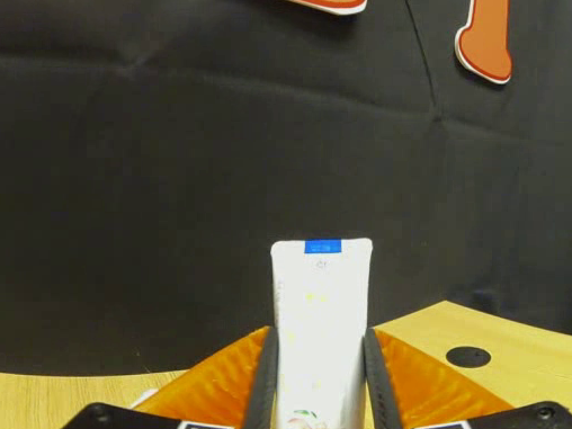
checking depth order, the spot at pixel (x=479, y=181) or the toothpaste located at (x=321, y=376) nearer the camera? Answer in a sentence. In the comparison between the spot at pixel (x=479, y=181) and the toothpaste located at (x=321, y=376), the closer to the camera is the toothpaste located at (x=321, y=376).
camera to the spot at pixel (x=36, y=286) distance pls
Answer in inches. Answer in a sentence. In this image, the depth of the spot at pixel (x=36, y=286) is roughly 9.1 in.
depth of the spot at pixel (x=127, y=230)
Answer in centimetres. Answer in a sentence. The spot at pixel (x=127, y=230) sits 25.5 cm from the camera.
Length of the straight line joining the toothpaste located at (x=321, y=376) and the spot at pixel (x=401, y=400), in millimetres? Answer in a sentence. Between the toothpaste located at (x=321, y=376) and the spot at pixel (x=401, y=400), the distance is 38 mm.
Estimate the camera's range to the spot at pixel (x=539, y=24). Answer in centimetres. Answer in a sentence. From where the picture was taken, the spot at pixel (x=539, y=24) is about 45.8 cm away.
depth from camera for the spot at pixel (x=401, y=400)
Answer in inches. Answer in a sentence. Relative to the camera, the spot at pixel (x=401, y=400) sits at a depth of 3.3 in.
